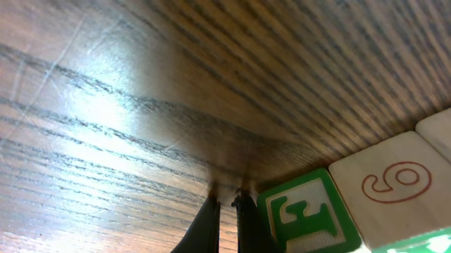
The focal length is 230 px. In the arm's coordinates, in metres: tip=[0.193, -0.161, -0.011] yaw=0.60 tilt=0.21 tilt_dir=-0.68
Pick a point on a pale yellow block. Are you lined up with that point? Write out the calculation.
Pale yellow block: pixel (397, 213)
Where the gripper would land: (223, 204)
Gap right in the picture ≈ 0.049 m
Gap up in the picture ≈ 0.024 m (measured in the arm's xy plane; from this camera angle, the point appears below the landing spot)
Picture right, in the arm's axes = (cos(yaw), sin(yaw)) = (cos(0.60), sin(0.60)) = (0.825, 0.565)
Picture up, in the arm's axes = (-sin(yaw), cos(yaw)) = (-0.565, 0.825)
Move = gap right · picture right + gap up · picture up = 0.049 · (0.825, 0.565) + 0.024 · (-0.565, 0.825) = (0.027, 0.047) m
Goal = tip + move = (0.193, -0.161) + (0.027, 0.047) = (0.220, -0.114) m
Length of the move = √(0.027² + 0.047²) = 0.054 m
Lined up (within 0.02 m)? 0.054 ≥ 0.02, so no
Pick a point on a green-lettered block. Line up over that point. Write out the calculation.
Green-lettered block: pixel (301, 206)
Where the gripper would land: (223, 204)
Gap right in the picture ≈ 0.027 m
Gap up in the picture ≈ 0.013 m
Picture right, in the arm's axes = (cos(yaw), sin(yaw)) = (cos(0.60), sin(0.60)) = (0.825, 0.565)
Picture up, in the arm's axes = (-sin(yaw), cos(yaw)) = (-0.565, 0.825)
Move = gap right · picture right + gap up · picture up = 0.027 · (0.825, 0.565) + 0.013 · (-0.565, 0.825) = (0.015, 0.026) m
Goal = tip + move = (0.193, -0.161) + (0.015, 0.026) = (0.208, -0.135) m
Length of the move = √(0.015² + 0.026²) = 0.030 m
Lined up already (within 0.02 m)? 0.030 ≥ 0.02, so no
